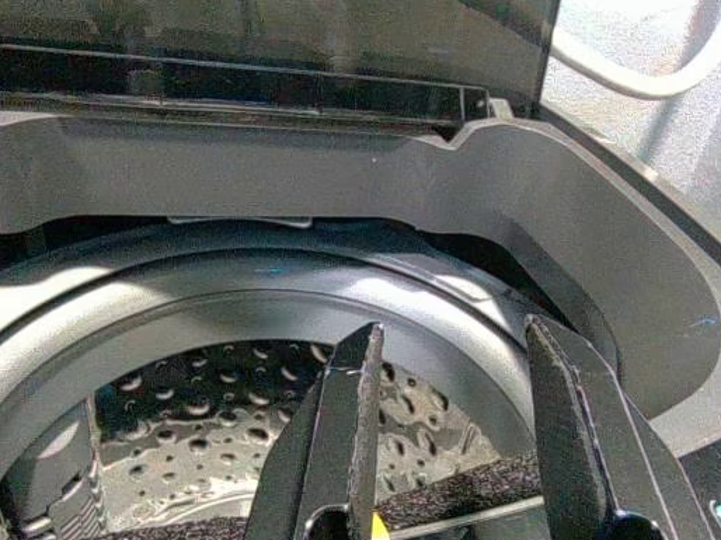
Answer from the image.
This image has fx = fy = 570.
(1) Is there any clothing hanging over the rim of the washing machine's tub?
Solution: No, there isn't.
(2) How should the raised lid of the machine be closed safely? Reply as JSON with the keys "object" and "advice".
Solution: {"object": "raised lid", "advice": "Move the gripper clear of the opening first, then lower the lid slowly by its front edge rather than letting it drop."}
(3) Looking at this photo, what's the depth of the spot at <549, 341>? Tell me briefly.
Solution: Close to 9.3 centimeters.
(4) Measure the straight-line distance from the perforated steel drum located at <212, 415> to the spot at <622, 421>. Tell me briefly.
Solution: Estimated: 47.8 centimeters.
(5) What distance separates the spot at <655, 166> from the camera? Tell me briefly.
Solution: It's 67.8 centimeters away.
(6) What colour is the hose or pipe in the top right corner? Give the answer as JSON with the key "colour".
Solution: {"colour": "white"}
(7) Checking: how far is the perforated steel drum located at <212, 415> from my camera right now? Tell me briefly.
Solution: The camera is 51.1 centimeters from the perforated steel drum located at <212, 415>.
